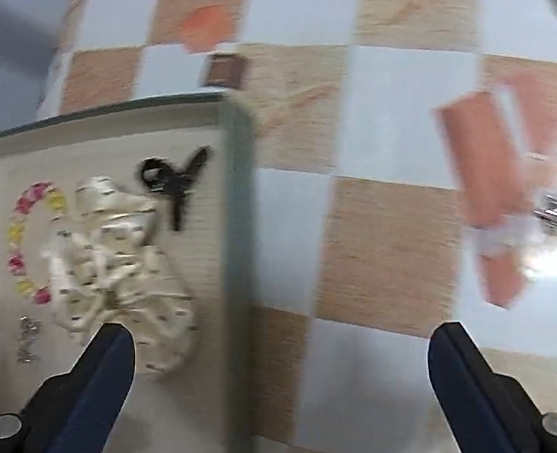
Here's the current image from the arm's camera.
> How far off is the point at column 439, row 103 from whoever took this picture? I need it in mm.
Around 202 millimetres.
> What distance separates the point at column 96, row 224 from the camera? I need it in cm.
I'd estimate 21.9 centimetres.
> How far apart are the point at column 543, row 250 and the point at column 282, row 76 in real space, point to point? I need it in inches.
About 5.9 inches.
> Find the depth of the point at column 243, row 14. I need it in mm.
The camera is 241 millimetres from the point at column 243, row 14.
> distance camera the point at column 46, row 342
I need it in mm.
Maybe 267 millimetres.
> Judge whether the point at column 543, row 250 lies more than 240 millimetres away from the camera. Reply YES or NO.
NO.
